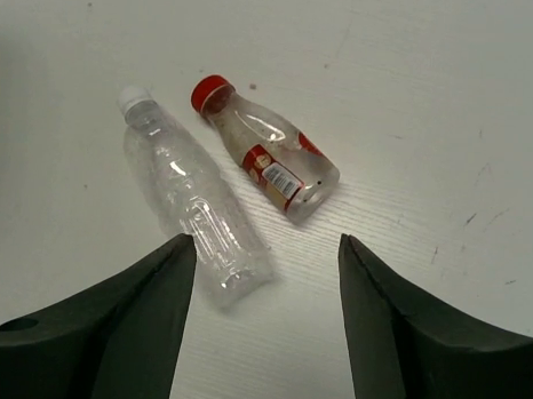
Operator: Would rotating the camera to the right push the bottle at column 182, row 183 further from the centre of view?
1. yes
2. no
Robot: 1.
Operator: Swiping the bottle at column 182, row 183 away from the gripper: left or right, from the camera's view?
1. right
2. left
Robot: 2.
